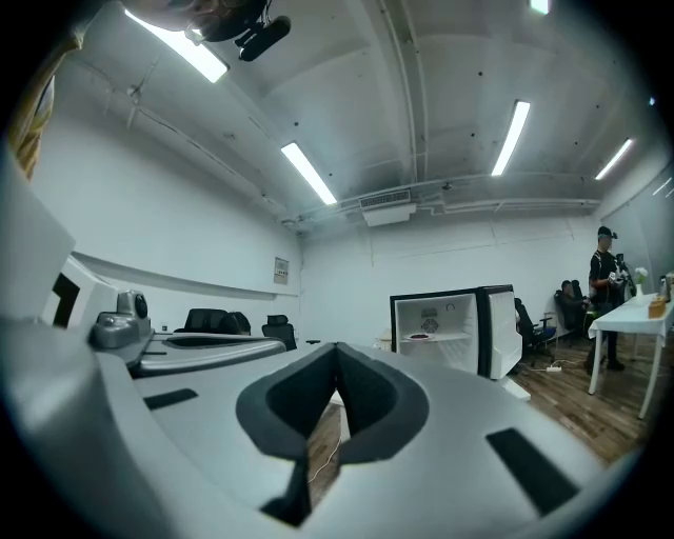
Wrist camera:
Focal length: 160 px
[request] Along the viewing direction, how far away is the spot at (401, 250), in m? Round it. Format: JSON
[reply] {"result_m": 2.9}
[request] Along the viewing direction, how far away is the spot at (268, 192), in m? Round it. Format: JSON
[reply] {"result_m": 2.4}
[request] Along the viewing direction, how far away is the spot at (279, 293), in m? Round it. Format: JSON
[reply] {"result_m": 3.0}
